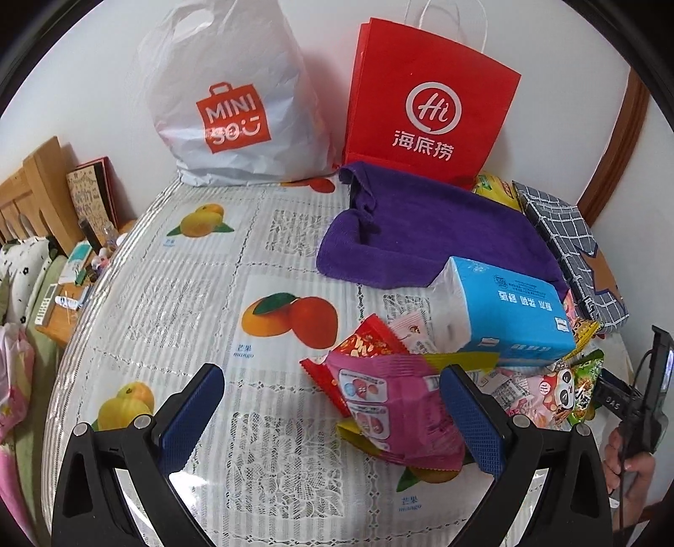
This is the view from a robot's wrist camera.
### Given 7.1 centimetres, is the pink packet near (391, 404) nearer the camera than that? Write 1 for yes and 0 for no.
0

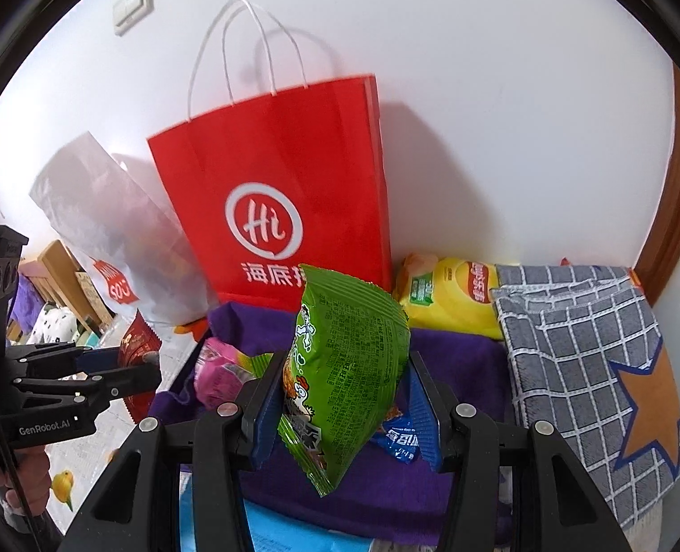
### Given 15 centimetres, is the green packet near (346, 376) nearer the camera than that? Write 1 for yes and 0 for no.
1

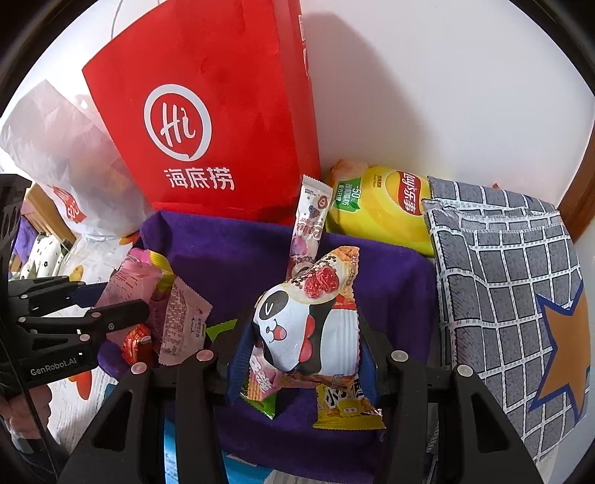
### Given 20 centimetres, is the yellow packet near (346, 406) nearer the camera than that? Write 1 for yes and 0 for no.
1

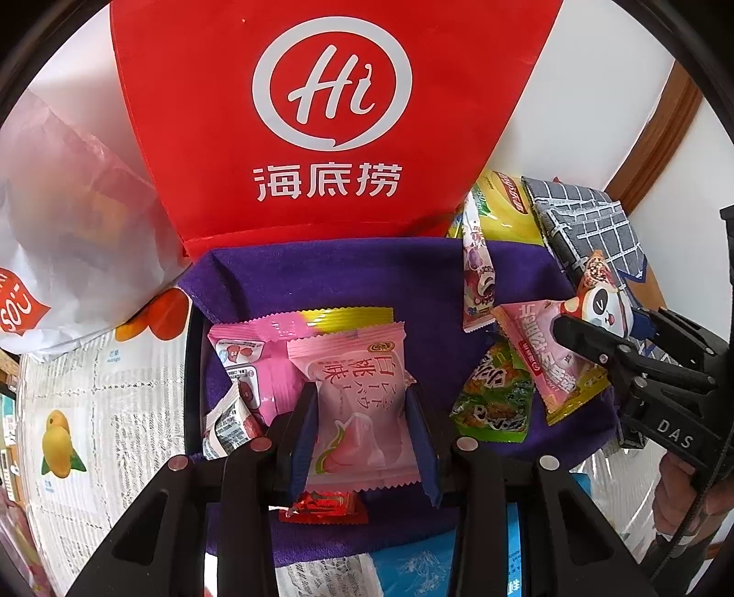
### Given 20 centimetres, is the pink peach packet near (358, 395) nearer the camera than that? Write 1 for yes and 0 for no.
1

